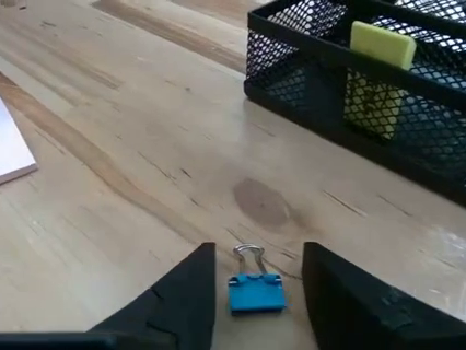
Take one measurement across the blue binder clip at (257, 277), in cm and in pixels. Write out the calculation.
Physical span ~ 1.5 cm
Opposite edges: (228, 280), (280, 276)
Apparent span = sqrt((280 - 228)**2 + (280 - 276)**2) = 52 px
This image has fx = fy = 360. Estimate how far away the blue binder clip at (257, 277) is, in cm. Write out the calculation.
Distance from the camera = focal length * physical span / apparent span = 360 * 1.5 / 52 = 10.4 cm
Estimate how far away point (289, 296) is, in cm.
9.8
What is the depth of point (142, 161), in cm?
13.3
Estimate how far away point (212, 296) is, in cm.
9.0
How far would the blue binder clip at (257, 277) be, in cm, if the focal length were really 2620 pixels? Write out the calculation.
Distance from the camera = focal length * physical span / apparent span = 2620 * 1.5 / 52 = 75.6 cm
